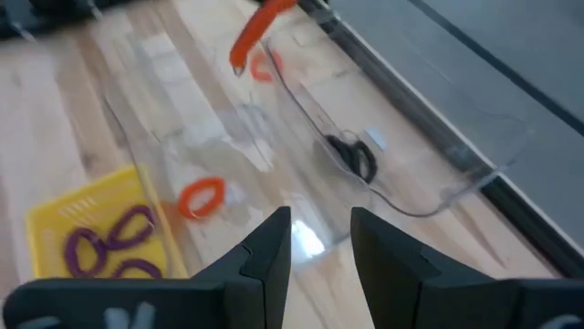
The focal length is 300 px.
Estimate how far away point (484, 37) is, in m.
1.757
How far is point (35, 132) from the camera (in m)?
0.384
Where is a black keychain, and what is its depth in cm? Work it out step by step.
Position in the image: (354, 157)
Edges: (344, 161), (366, 144)
Size in the image = sqrt((366 - 344)^2 + (161 - 144)^2) = 28 px
Physical size ≈ 3.6 cm
Depth = focal length * physical size / size in the image = 300 * 3.6 / 28 = 38.6 cm
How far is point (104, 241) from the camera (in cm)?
31.4
